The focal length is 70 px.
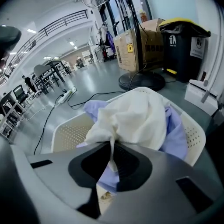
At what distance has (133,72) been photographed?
1.806ft

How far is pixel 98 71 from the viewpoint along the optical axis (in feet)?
3.94

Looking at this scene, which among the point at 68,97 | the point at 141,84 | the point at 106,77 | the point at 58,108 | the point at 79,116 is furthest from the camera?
the point at 106,77

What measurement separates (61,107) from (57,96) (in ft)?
1.48

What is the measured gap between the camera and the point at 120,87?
0.53 meters

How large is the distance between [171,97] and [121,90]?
360 millimetres

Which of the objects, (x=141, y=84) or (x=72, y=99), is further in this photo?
(x=72, y=99)

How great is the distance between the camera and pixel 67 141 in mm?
199

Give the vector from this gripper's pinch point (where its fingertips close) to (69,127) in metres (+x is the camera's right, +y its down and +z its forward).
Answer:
(-0.139, 0.008, 0.093)

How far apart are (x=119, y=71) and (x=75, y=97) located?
68.7 centimetres

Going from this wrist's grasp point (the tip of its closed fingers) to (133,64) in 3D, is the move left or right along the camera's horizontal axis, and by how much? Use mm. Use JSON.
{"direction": "right", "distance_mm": 253}

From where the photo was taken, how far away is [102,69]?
4.068 feet

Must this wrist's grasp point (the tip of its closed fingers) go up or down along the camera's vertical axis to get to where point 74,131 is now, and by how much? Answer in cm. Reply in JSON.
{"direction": "down", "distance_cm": 2.5}

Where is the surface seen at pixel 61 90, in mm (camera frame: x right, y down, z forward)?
(-900, -373, 983)

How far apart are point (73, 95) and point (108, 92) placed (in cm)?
43.6

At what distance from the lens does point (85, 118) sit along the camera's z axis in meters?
0.21

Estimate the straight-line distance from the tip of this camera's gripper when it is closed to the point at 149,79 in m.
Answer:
0.53

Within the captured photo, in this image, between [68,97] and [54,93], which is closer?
[68,97]

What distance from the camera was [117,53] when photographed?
783mm

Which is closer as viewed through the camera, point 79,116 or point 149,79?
point 79,116

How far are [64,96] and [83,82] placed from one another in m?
0.36

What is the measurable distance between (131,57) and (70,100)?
80.4 cm

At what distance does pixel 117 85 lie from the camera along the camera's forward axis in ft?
1.89

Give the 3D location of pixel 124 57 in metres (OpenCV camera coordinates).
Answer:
(0.163, -0.699, 0.698)

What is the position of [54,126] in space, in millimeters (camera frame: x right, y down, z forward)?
(-435, 116, 407)

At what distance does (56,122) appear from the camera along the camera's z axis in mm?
436

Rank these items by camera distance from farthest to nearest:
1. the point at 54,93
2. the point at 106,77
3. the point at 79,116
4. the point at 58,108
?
1. the point at 54,93
2. the point at 106,77
3. the point at 58,108
4. the point at 79,116
